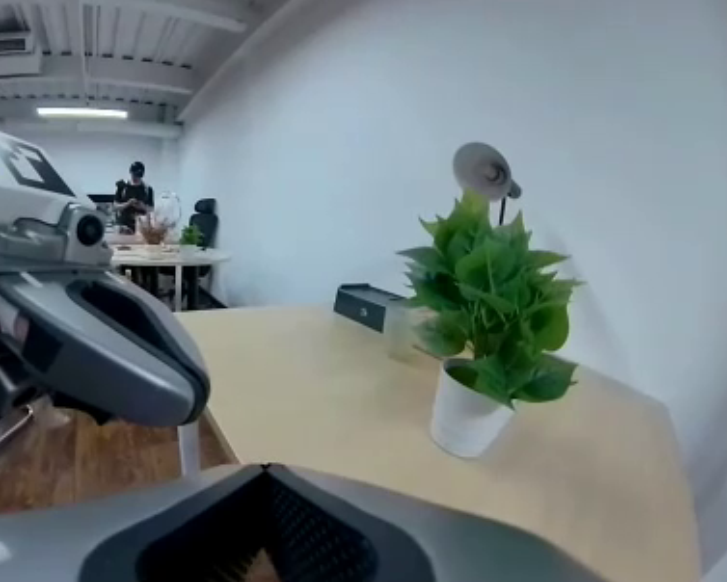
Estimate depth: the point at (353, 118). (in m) about 1.41 metres
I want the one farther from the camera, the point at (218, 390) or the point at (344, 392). the point at (344, 392)
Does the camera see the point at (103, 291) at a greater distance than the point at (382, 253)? no
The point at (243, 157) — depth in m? about 2.18 metres
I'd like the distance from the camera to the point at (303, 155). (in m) about 1.68 metres
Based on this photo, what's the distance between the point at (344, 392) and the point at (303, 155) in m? about 1.62 metres
